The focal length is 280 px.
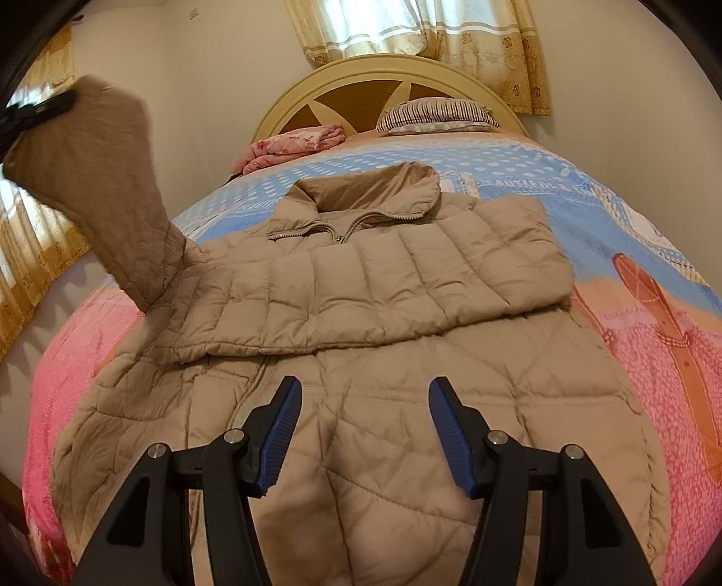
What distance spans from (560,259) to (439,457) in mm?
184

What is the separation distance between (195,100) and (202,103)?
0.310 ft

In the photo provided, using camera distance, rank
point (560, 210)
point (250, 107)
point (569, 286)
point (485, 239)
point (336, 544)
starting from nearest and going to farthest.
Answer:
point (336, 544)
point (569, 286)
point (485, 239)
point (560, 210)
point (250, 107)

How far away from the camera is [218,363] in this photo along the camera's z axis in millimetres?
198

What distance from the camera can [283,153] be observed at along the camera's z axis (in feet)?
3.863

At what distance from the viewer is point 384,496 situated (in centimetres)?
11.4

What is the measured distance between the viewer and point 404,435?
137mm

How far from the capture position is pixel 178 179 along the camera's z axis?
164.1cm

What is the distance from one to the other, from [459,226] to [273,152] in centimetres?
128.3

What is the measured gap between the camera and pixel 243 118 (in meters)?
1.558

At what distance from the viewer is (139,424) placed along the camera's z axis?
0.166 meters

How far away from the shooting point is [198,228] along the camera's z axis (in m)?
0.639

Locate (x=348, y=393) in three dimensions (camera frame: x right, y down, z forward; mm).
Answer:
(-10, 51, 164)

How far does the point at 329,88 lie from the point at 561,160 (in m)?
1.422

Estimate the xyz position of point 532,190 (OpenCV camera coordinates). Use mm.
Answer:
(306, -217, 402)

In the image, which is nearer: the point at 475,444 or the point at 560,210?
the point at 475,444

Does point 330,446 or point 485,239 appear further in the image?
point 485,239

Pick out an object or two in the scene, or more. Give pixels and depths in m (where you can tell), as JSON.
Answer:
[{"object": "pinched sleeve", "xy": [97, 180]}, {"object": "jacket", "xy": [383, 405], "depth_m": 0.153}, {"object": "bed", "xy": [631, 252]}]
